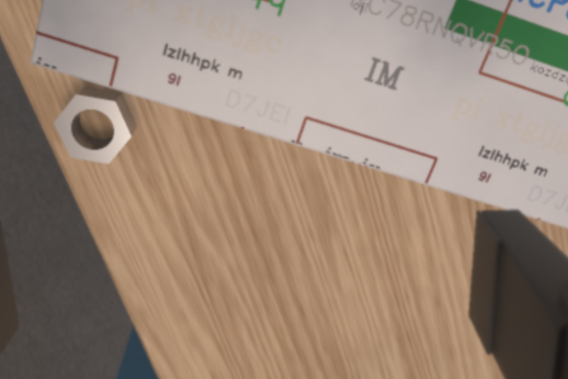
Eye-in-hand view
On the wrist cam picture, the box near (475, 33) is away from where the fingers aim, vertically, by 3 cm up.
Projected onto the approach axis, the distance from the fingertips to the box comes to 8 cm.
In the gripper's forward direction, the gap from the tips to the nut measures 14 cm.
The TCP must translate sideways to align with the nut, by 7 cm left.
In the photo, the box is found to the right of the gripper.
